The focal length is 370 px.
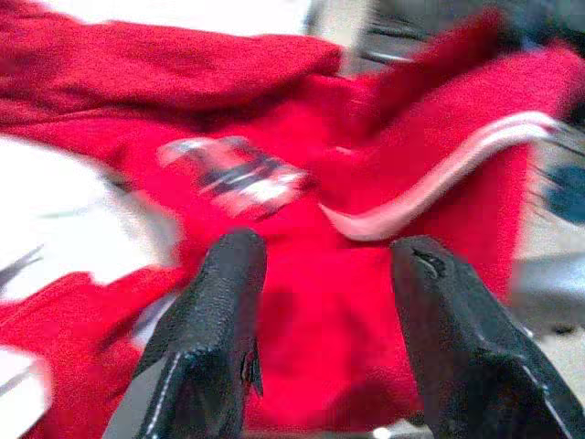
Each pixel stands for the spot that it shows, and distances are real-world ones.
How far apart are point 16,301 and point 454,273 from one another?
230 mm

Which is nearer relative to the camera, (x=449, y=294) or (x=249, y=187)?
(x=449, y=294)

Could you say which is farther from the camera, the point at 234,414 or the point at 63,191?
the point at 63,191

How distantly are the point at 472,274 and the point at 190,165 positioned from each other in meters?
0.218

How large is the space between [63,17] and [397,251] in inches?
13.97

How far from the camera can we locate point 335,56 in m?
0.350

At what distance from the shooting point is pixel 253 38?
12.87 inches

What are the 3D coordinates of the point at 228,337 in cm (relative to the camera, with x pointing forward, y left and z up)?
(6.2, 1.1, -1.9)

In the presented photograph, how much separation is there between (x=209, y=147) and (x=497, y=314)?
9.38 inches

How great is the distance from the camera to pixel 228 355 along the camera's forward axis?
0.061 metres

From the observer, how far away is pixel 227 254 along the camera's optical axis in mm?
81

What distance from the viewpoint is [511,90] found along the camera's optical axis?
14.3 cm

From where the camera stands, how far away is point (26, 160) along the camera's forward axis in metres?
0.287

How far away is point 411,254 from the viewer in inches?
3.33

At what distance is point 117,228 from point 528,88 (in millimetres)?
254

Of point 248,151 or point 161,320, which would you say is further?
point 248,151

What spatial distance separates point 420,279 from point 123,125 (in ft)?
0.898

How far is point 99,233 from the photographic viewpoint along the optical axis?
10.10 inches

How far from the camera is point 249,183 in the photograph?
0.251m

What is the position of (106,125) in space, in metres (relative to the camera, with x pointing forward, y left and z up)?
(0.282, 0.147, 0.074)

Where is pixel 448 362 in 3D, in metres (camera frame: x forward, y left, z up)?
(0.066, -0.027, -0.025)
